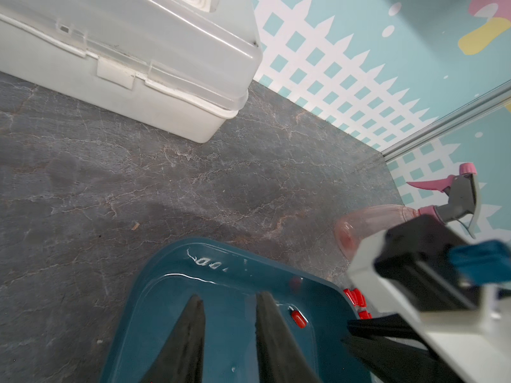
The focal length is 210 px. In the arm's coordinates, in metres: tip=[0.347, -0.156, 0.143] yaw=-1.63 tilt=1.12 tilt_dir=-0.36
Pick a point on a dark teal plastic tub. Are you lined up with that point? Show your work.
Dark teal plastic tub: pixel (201, 266)
Where the gripper would land if it went straight down: (153, 319)
Gap right in the picture ≈ 0.037 m
Gap up in the picture ≈ 0.042 m
Picture right, in the arm's axes = (cos(yaw), sin(yaw)) = (cos(-1.63), sin(-1.63)) = (-0.059, -0.998)
Picture up, in the arm's axes = (-sin(yaw), cos(yaw)) = (0.998, -0.059)
Move = gap right * picture right + gap up * picture up = 0.037 * (-0.059, -0.998) + 0.042 * (0.998, -0.059) = (0.040, -0.039) m
Target = tip + move = (0.347, -0.156) + (0.040, -0.039) = (0.387, -0.195) m
Distance to move = sqrt(0.040^2 + (-0.039)^2) = 0.056 m
Lined up (within 0.02 m)? 0.056 >= 0.02, so no
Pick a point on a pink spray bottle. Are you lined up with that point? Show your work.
Pink spray bottle: pixel (367, 221)
Where the gripper would land if it went straight down: (153, 319)
Gap right in the picture ≈ 0.306 m
Gap up in the picture ≈ 0.130 m
Picture right, in the arm's axes = (cos(yaw), sin(yaw)) = (cos(-1.63), sin(-1.63)) = (-0.059, -0.998)
Picture up, in the arm's axes = (-sin(yaw), cos(yaw)) = (0.998, -0.059)
Move = gap right * picture right + gap up * picture up = 0.306 * (-0.059, -0.998) + 0.130 * (0.998, -0.059) = (0.112, -0.313) m
Target = tip + move = (0.347, -0.156) + (0.112, -0.313) = (0.459, -0.469) m
Distance to move = sqrt(0.112^2 + (-0.313)^2) = 0.332 m
Lined up (within 0.02 m)? 0.332 >= 0.02, so no
